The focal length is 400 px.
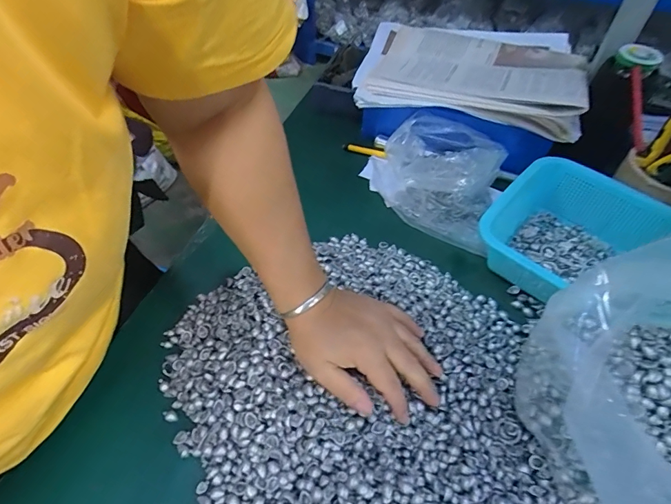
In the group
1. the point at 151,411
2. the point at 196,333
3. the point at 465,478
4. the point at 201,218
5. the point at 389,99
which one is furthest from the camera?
the point at 201,218

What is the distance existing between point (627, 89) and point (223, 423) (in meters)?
0.591

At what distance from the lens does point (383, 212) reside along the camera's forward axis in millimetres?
567

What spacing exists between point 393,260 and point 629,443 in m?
0.267

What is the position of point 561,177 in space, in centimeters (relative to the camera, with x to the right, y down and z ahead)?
(28.4, -9.3, 50.6)

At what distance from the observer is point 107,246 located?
0.686 feet

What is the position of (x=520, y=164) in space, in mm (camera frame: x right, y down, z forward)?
(258, -122, 564)

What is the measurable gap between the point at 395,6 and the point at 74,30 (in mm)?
2424

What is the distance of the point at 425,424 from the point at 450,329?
0.095 m

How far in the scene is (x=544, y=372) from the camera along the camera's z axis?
1.112 ft

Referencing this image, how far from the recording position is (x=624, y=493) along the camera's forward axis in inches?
11.30

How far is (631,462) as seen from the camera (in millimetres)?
295

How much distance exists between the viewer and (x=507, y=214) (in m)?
0.488

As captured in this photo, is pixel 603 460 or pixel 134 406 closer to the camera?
pixel 603 460

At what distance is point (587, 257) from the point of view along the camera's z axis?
19.05 inches

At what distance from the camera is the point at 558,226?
52.2 centimetres

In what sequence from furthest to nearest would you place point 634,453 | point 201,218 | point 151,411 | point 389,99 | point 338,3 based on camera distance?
point 338,3 > point 201,218 > point 389,99 > point 151,411 > point 634,453

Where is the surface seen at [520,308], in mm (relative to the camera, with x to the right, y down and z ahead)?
(209, 64, 456)

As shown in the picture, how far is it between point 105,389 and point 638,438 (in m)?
0.467

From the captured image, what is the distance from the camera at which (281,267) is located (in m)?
0.327

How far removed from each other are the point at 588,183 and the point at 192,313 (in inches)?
19.58

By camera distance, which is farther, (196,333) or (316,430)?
(196,333)
